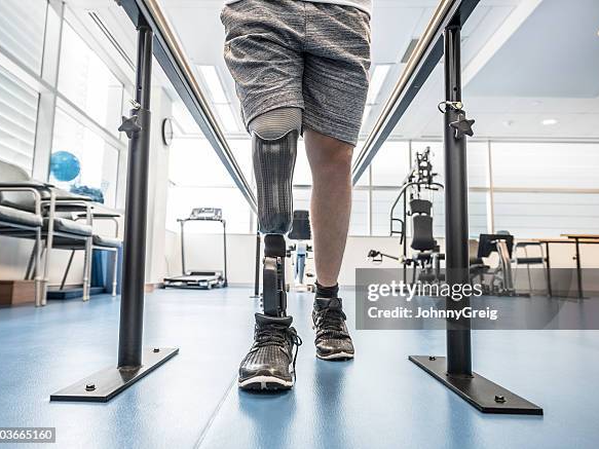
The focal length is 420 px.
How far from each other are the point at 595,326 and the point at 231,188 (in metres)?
5.78

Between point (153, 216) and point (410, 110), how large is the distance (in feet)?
12.1

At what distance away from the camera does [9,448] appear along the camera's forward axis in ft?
1.45

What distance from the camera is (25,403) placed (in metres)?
0.61

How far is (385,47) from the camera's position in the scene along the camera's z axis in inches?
171

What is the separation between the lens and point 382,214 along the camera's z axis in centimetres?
713

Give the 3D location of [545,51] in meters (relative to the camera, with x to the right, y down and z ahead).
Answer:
(2.40, -1.69, 4.10)

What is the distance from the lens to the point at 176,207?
6931 mm

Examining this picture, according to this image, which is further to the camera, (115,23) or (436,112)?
(436,112)

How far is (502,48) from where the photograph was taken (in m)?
4.08

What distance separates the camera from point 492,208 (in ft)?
22.9

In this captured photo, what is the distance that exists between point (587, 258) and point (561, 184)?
4.23 ft

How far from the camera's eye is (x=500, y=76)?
15.3 ft

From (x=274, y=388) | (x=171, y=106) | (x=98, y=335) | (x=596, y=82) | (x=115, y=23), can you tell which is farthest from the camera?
(x=171, y=106)

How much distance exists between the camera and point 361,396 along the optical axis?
0.66 metres

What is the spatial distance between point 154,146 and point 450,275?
481cm

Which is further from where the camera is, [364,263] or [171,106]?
[364,263]

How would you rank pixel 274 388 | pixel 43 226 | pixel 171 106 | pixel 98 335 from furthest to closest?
pixel 171 106 → pixel 43 226 → pixel 98 335 → pixel 274 388

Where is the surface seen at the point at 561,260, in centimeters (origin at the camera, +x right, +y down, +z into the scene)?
(432, 59, 693)

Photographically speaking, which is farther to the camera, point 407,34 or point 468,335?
point 407,34

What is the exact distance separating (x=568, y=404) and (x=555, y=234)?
7.58 meters

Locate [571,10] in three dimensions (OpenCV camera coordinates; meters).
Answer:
(2.25, -1.76, 3.47)

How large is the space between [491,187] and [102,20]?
19.8ft
